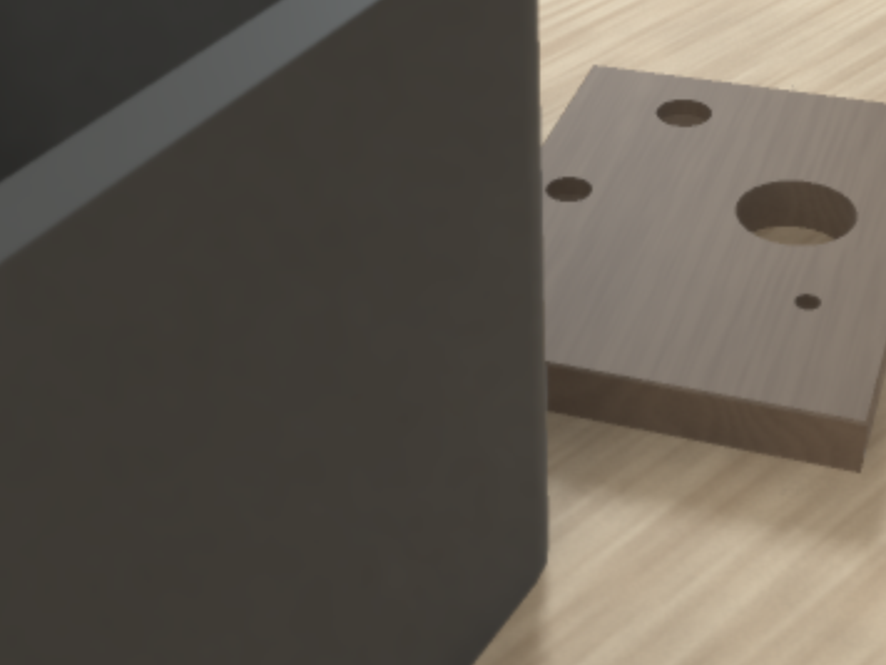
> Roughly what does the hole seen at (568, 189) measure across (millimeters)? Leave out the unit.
9
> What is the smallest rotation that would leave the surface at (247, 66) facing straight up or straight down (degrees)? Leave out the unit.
0
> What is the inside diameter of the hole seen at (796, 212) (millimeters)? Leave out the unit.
23
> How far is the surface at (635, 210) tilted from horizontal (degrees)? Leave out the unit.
0
